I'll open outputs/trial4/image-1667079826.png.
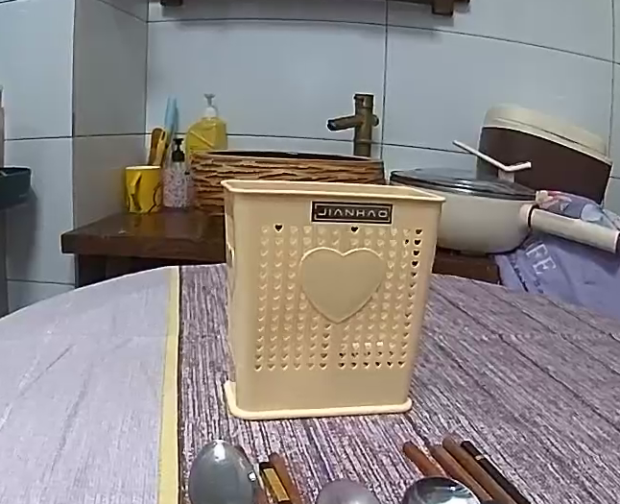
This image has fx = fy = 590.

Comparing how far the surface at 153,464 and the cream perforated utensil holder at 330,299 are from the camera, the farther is the cream perforated utensil holder at 330,299.
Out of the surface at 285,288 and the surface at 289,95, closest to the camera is the surface at 285,288.
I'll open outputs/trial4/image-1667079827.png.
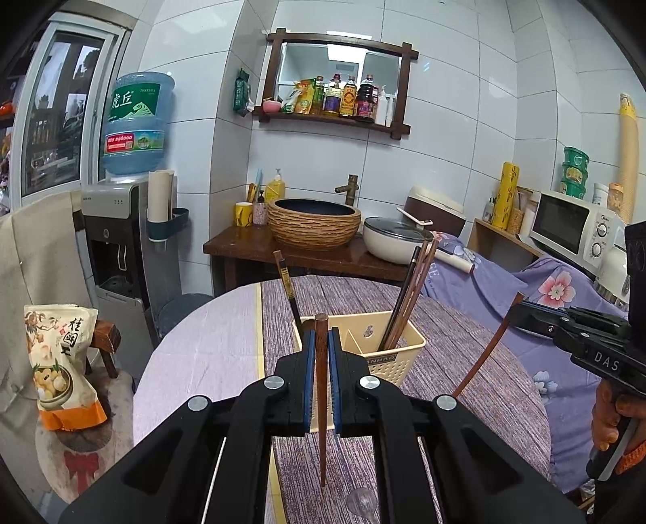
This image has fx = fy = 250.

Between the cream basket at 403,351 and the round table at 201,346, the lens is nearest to the cream basket.
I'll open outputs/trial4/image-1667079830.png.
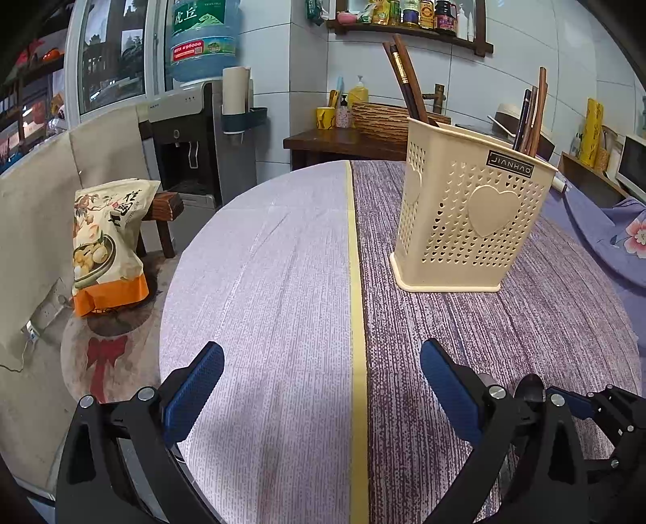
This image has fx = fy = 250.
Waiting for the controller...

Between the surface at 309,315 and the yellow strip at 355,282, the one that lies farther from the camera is the yellow strip at 355,282.
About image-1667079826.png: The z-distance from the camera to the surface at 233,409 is 39 centimetres.
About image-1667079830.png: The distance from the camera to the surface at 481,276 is 22 centimetres.
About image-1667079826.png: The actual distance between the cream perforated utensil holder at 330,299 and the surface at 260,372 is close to 7 centimetres.
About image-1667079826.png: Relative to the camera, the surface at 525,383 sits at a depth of 48 centimetres.
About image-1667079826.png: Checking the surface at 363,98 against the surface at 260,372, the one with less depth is the surface at 260,372.
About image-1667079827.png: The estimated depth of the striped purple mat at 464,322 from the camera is 58 centimetres.
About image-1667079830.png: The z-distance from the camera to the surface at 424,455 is 12 centimetres.
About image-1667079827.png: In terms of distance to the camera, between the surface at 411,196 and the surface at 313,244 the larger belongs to the surface at 411,196.
